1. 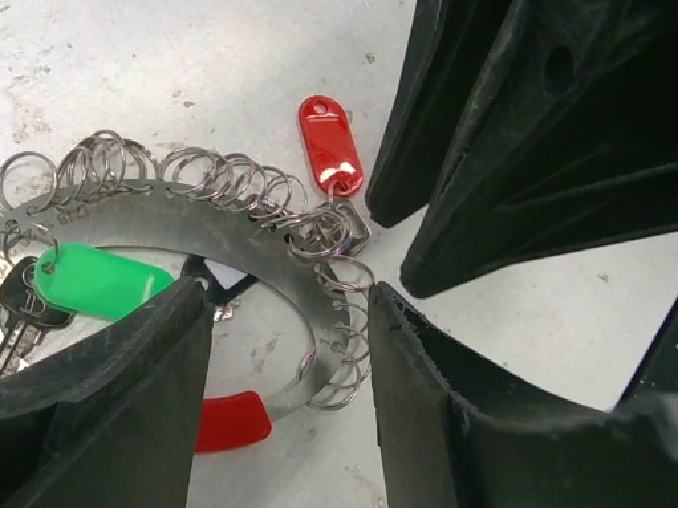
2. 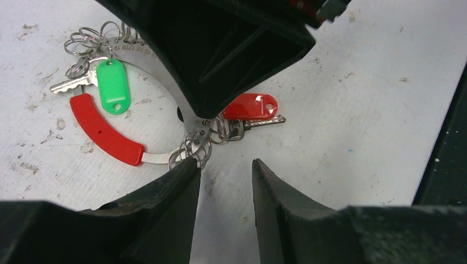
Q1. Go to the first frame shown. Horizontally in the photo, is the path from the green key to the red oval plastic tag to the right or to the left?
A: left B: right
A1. B

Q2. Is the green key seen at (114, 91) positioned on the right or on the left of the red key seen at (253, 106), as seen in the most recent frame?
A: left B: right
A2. A

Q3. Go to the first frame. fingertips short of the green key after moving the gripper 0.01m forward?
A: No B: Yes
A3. B

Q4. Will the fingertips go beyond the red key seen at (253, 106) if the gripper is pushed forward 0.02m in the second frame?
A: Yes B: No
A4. B

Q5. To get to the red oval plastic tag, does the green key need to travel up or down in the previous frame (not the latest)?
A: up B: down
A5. A

